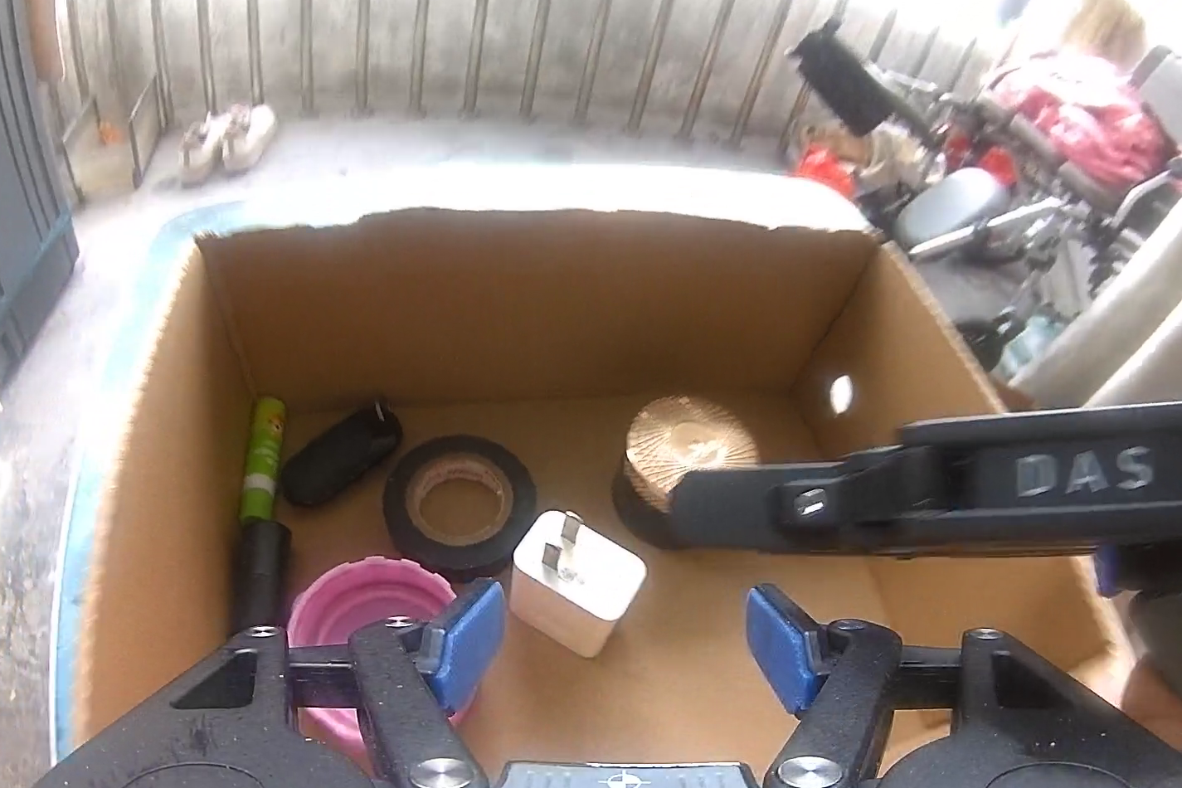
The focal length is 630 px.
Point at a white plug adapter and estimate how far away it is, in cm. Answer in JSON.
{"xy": [576, 594], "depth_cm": 19.9}
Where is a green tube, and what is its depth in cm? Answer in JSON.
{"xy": [265, 459], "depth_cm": 23.8}
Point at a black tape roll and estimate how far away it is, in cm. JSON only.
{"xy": [459, 499], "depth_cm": 26.0}
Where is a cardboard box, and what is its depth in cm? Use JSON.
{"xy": [525, 290], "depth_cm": 26.0}
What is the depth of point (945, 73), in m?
1.34
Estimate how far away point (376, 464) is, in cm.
26.2
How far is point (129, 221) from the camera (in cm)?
93.5
